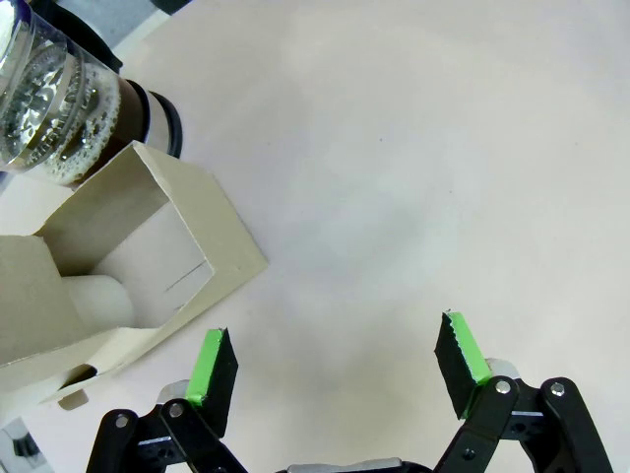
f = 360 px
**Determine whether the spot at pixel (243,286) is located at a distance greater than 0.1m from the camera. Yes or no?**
yes

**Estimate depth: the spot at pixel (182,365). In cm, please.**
It's roughly 24.7cm from the lens.

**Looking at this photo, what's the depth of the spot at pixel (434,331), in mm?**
It's 224mm away.

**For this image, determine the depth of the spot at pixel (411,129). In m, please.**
The spot at pixel (411,129) sits about 0.231m away.

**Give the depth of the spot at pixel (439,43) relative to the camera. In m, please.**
0.230m or so.

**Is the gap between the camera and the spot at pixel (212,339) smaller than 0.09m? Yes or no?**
no

